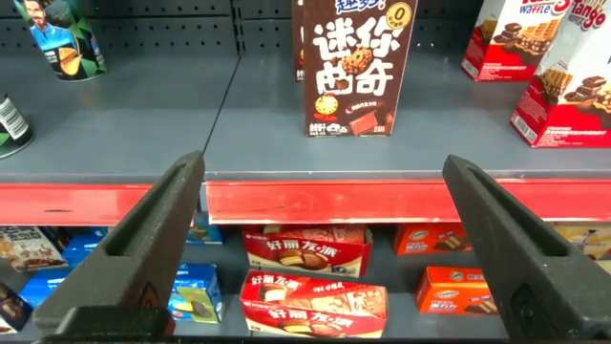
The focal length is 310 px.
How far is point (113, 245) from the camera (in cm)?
7.7
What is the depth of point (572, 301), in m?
0.06
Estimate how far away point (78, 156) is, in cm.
31.1
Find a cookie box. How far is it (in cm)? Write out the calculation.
Position in the image: (353, 66)
Edge pixels: (305, 68), (404, 68)
Span in the image = 404 - 305 = 99 px
Physical span ≈ 8.9 cm
Depth = focal length * physical span / span in the image = 310 * 8.9 / 99 = 27.9 cm
